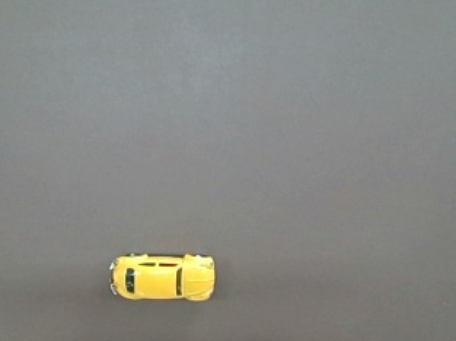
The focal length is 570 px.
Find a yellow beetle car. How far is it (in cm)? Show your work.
Position in the image: (142, 276)
Edge pixels: (109, 277), (214, 277)
Size in the image = 214 - 109 = 105 px
Actual size ~ 10.8 cm
Depth = focal length * actual size / size in the image = 570 * 10.8 / 105 = 58.6 cm
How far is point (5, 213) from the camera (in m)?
0.591
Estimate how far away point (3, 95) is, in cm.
56.9
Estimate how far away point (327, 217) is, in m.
0.594
